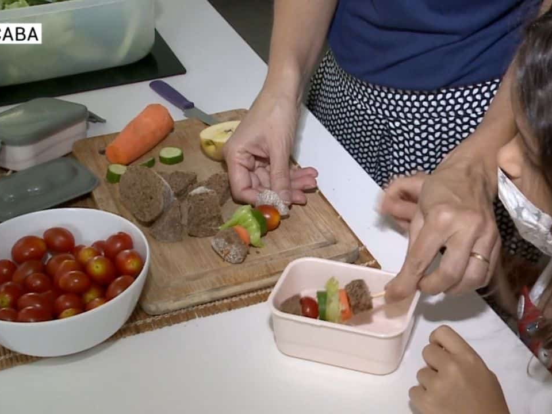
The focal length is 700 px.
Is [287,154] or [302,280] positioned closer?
[302,280]

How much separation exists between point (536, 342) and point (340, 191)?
395 millimetres

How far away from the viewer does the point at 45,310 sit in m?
0.87

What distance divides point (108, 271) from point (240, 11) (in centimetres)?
323

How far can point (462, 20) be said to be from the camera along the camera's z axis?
1255 mm

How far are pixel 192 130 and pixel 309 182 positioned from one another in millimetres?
282

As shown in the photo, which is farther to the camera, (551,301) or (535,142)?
(551,301)

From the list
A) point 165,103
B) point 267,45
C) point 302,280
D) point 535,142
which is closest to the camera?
point 535,142

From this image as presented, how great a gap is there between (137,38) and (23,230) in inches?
25.5

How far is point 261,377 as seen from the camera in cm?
88

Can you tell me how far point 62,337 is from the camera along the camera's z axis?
0.85m

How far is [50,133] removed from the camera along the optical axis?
1.21m

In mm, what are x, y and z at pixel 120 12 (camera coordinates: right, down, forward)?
(-320, -400, 1438)

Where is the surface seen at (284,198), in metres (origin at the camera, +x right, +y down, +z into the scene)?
(0.01, -0.01, 1.13)

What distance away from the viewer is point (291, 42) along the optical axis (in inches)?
53.3

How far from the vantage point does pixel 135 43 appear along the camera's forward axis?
4.95 ft

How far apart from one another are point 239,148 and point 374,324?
402 millimetres

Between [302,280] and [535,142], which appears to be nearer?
[535,142]

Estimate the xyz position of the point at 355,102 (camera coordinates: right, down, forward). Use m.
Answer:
(0.16, -0.21, 1.42)

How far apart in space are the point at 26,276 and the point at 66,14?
67 centimetres

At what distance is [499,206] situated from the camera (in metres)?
1.33

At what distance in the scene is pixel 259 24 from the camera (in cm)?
379

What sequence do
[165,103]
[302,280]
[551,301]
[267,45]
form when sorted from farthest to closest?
[267,45]
[165,103]
[551,301]
[302,280]
